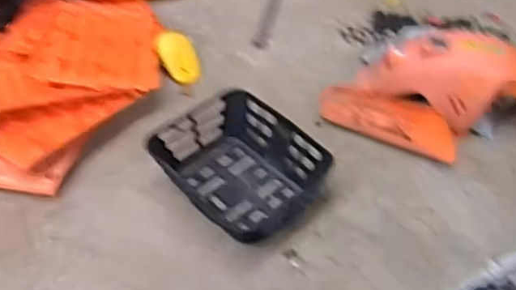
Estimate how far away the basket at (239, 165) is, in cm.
121.5
